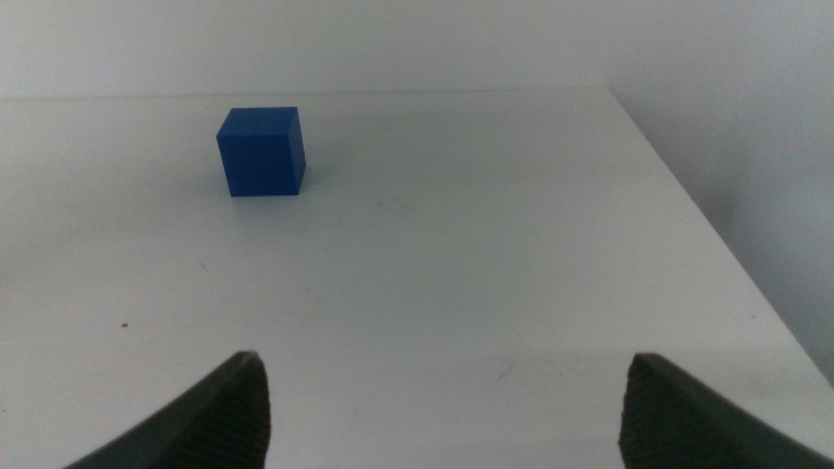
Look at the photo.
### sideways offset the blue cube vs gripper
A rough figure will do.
left 122 mm

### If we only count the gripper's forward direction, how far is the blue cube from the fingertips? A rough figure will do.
approximately 323 mm

